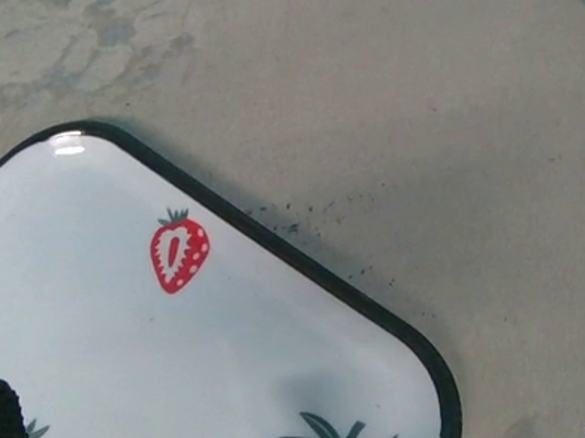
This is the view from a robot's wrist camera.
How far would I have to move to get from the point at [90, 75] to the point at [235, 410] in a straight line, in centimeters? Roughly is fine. About 23 centimeters apart.
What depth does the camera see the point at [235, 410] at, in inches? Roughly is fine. It's roughly 10 inches from the lens.
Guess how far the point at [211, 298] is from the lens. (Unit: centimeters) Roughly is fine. Close to 28 centimeters.
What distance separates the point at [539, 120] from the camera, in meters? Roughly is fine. I'd say 0.33 meters.
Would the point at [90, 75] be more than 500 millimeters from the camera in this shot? No
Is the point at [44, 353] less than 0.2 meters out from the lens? No
